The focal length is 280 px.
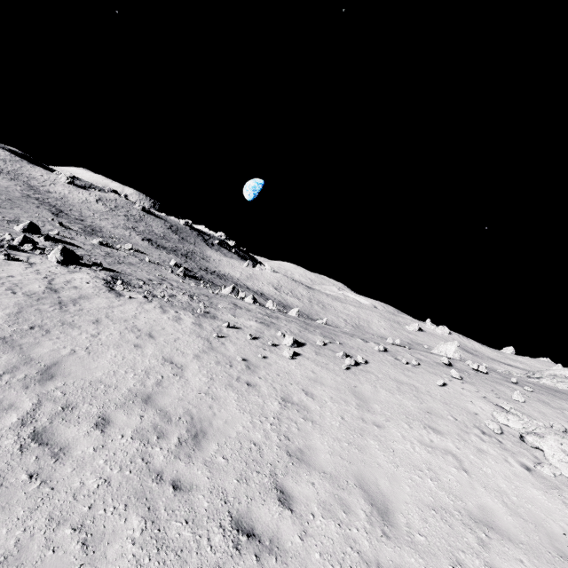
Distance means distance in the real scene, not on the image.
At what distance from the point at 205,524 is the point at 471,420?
9.78 meters

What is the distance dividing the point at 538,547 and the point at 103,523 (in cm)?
831

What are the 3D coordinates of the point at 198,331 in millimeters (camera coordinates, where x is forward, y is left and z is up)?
(12922, 3897, -2160)

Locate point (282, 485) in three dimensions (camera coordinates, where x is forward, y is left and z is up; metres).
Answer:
(5.84, 0.03, -4.15)

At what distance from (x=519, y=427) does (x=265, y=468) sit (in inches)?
374

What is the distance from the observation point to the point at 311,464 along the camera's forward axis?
6.58 metres

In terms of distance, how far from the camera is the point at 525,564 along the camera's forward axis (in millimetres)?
5457

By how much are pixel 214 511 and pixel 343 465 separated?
3.26 meters

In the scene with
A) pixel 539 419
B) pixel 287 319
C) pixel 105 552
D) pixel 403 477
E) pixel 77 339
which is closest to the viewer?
pixel 105 552

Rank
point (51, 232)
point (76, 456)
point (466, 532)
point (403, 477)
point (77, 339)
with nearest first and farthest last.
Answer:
1. point (76, 456)
2. point (466, 532)
3. point (403, 477)
4. point (77, 339)
5. point (51, 232)

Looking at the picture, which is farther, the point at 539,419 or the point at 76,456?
the point at 539,419

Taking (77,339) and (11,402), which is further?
(77,339)

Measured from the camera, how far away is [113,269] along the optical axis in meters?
23.0

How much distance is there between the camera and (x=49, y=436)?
18.0 ft

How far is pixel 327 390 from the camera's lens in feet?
33.6

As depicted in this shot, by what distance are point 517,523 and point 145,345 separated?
11.2 meters

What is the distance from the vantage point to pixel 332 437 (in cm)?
767

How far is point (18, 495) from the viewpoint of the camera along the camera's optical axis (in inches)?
171

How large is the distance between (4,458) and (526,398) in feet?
59.6

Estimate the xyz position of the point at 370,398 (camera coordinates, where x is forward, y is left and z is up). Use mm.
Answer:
(10336, -3149, -4151)

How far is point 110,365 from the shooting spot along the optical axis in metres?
8.31

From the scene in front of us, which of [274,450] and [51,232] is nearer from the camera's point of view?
[274,450]

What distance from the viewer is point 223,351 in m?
11.3
